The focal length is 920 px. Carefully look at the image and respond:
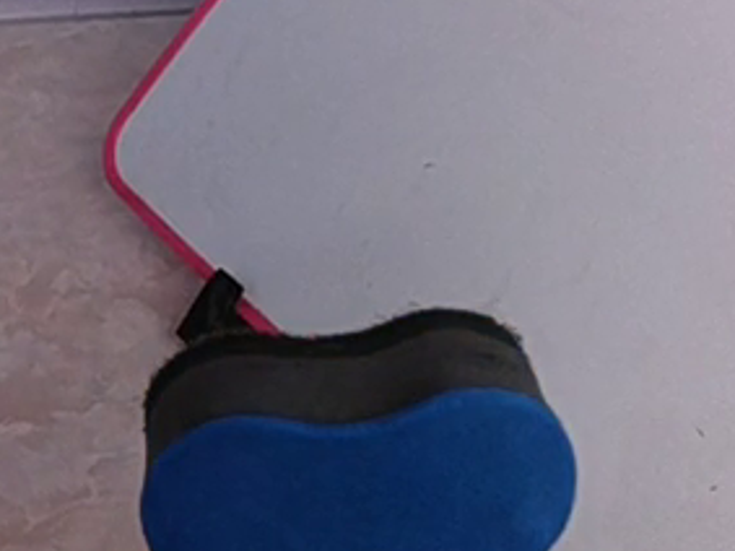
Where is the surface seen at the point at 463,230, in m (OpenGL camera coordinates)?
(0.033, 0.016, -0.318)

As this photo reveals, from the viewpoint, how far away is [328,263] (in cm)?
33.5

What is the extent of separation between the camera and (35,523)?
0.282m

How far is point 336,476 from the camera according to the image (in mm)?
75

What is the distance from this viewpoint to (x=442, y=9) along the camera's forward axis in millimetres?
336

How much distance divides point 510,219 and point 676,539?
0.121m

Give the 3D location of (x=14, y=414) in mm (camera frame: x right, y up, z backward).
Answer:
(-126, -52, -311)

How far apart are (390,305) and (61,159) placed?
0.630ft

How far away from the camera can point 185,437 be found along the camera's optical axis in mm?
73

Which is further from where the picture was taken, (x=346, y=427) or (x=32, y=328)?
(x=32, y=328)

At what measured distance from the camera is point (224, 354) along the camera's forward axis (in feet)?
0.266

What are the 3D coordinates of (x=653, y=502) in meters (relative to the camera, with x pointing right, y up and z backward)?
(0.090, -0.074, -0.278)

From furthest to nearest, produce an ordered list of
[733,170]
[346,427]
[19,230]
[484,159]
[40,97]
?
1. [40,97]
2. [19,230]
3. [484,159]
4. [733,170]
5. [346,427]

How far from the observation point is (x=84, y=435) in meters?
0.312

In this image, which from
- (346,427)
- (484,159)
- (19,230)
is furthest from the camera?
(19,230)

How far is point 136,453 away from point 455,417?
259 mm

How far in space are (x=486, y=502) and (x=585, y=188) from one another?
0.241 m

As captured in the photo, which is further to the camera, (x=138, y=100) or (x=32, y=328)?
(x=138, y=100)

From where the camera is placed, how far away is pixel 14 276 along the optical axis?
0.357 metres

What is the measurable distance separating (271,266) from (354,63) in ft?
0.275

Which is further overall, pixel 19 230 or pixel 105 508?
pixel 19 230

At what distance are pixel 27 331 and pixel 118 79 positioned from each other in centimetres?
18.8

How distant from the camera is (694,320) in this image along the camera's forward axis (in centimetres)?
28.4
